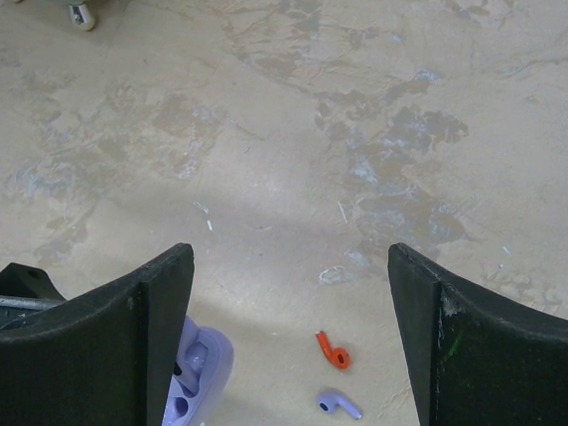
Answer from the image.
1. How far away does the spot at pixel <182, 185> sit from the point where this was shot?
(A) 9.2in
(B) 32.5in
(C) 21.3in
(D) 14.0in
(D) 14.0in
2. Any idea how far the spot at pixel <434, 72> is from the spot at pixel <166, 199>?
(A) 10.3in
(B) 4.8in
(A) 10.3in
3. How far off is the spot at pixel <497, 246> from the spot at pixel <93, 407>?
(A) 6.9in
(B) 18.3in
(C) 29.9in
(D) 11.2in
(D) 11.2in
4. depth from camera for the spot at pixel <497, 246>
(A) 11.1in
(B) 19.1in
(A) 11.1in
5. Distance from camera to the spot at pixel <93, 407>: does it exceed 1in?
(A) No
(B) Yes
(B) Yes
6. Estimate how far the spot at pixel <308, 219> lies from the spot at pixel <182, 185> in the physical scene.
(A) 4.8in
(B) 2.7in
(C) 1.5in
(A) 4.8in
